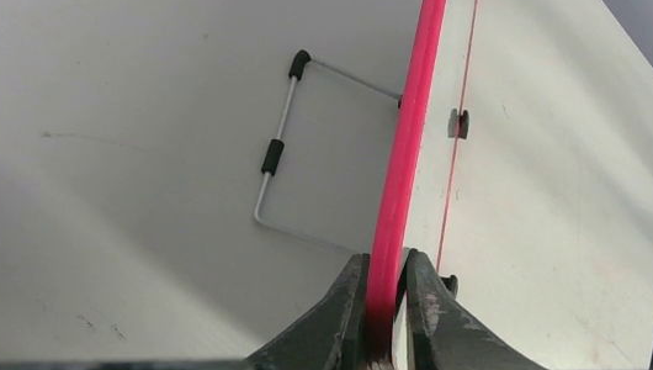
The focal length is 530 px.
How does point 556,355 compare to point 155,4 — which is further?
point 556,355

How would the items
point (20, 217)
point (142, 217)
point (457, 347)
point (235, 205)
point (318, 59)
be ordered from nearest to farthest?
point (457, 347) → point (20, 217) → point (142, 217) → point (235, 205) → point (318, 59)

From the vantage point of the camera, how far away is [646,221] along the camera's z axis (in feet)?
2.06

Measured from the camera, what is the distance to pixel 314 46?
1.468ft

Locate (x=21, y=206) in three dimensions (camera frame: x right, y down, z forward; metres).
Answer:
(-0.162, 0.012, 0.308)

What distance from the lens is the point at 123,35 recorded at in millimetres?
369

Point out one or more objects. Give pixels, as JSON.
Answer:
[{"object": "wire stand", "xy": [271, 157]}]

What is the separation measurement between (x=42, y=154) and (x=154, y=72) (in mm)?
89

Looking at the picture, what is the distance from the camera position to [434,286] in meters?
0.11

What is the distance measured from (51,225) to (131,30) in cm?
14.1

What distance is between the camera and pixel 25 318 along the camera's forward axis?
11.44 inches

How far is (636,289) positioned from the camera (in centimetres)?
57.2

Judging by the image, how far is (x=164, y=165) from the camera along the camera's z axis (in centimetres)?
35.3

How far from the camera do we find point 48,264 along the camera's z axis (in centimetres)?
30.4

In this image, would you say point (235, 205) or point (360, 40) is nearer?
point (235, 205)

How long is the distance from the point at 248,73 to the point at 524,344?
0.33 m

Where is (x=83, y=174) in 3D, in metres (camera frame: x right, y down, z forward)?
(-0.139, -0.006, 0.328)

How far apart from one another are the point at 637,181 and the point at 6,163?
0.67 m
